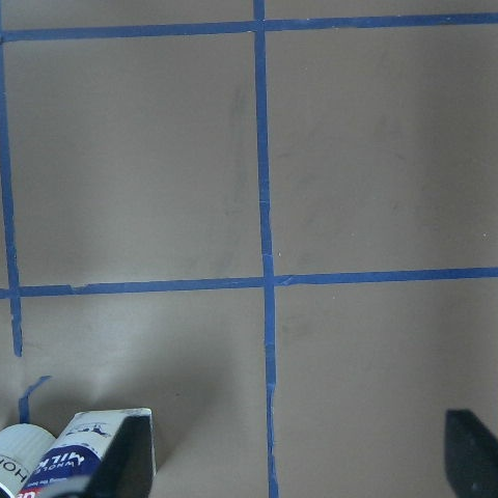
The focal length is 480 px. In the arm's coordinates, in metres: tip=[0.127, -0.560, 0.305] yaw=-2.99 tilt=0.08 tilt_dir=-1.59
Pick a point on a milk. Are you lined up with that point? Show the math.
Milk: at (81, 458)
Spot straight below the gripper: (268, 300)
Offset right in the picture: about -0.154 m
Offset up in the picture: about -0.110 m
Picture right, in the arm's axes = (cos(yaw), sin(yaw)) = (cos(-2.99), sin(-2.99)) = (-0.989, -0.151)
Picture up, in the arm's axes = (-sin(yaw), cos(yaw)) = (0.151, -0.989)
Move = offset right * picture right + offset up * picture up = -0.154 * (-0.989, -0.151) + (-0.110) * (0.151, -0.989) = (0.136, 0.132) m
Goal = tip + move = (0.127, -0.560) + (0.136, 0.132) = (0.263, -0.428) m
Length of the move = sqrt(0.136^2 + 0.132^2) = 0.190 m
Lined up (within 0.02 m)? 0.190 >= 0.02, so no
